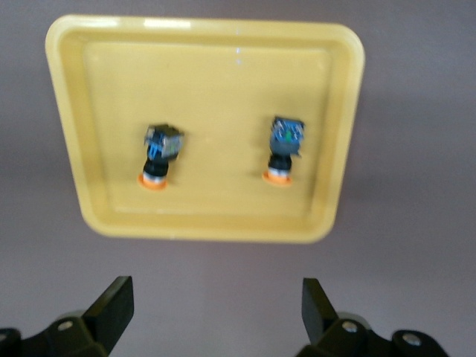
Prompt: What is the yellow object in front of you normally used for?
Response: It's a tray, normally used for holding or carrying small items.

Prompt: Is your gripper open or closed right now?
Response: It's open.

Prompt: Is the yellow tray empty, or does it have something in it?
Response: It has something in it.

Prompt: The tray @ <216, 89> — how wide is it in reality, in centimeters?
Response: about 33.8 centimetres

